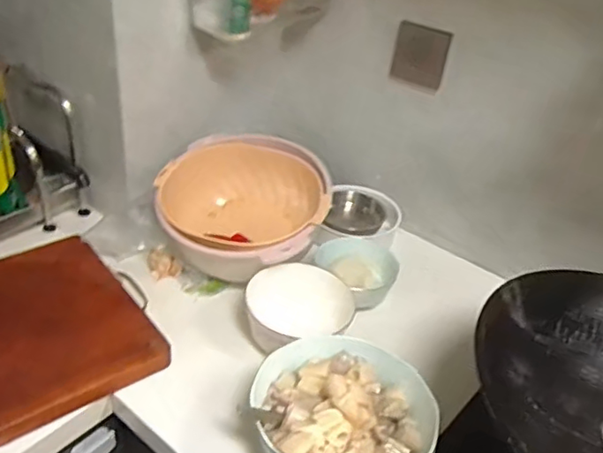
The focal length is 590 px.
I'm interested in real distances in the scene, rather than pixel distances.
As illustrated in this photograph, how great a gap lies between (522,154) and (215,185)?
51.2cm

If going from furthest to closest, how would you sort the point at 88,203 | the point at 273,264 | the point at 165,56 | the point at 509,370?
the point at 88,203 → the point at 165,56 → the point at 273,264 → the point at 509,370

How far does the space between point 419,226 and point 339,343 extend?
0.462 m

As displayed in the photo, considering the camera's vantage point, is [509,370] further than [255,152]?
No

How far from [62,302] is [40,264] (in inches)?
3.93

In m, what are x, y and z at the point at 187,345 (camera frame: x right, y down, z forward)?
(-0.172, 0.180, 0.876)

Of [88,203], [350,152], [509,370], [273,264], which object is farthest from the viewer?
[350,152]

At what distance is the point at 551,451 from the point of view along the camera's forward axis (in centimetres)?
65.9

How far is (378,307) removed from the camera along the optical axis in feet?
3.003

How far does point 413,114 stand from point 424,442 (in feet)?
1.834

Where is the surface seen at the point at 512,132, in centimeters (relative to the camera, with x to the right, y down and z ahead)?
(34.6, -15.2, 103.2)

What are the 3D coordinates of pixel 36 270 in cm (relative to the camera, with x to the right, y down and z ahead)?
(-39.6, 6.6, 85.4)

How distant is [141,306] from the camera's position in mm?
850

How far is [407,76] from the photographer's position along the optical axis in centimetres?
98.5

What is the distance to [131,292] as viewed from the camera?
869 mm

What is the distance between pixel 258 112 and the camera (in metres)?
1.196

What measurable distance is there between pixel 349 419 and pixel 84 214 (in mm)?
668

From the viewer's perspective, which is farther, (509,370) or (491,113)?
(491,113)

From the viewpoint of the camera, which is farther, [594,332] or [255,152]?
[255,152]

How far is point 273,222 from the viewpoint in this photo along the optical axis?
3.312 feet

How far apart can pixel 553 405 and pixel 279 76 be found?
76.0 cm

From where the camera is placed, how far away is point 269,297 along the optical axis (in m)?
0.826

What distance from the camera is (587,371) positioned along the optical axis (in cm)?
72.2
